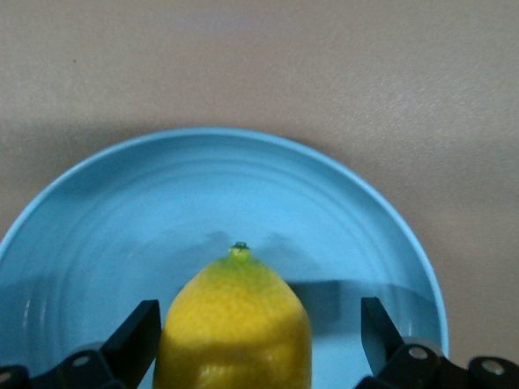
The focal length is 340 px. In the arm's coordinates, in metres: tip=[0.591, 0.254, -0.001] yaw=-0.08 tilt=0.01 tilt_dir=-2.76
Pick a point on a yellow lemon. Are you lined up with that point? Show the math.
Yellow lemon: at (233, 326)
Going straight down, the gripper lands at: (261, 301)
Gap right in the image ≈ -0.006 m
Gap up in the image ≈ 0.019 m, after correcting for the viewing angle (in raw pixels, the point is below the landing spot)
Image right, in the arm's axes = (cos(yaw), sin(yaw)) = (cos(-0.08), sin(-0.08)) = (0.997, -0.080)
Image up, in the arm's axes = (-sin(yaw), cos(yaw)) = (0.080, 0.997)
Move = gap right × image right + gap up × image up = -0.006 × (0.997, -0.080) + 0.019 × (0.080, 0.997) = (-0.004, 0.019) m
New position = tip + move = (0.591, 0.254) + (-0.004, 0.019) = (0.587, 0.273) m
Distance to move = √((-0.004)² + 0.019²) = 0.019 m
Lined up (within 0.02 m)? 0.019 < 0.02, so yes
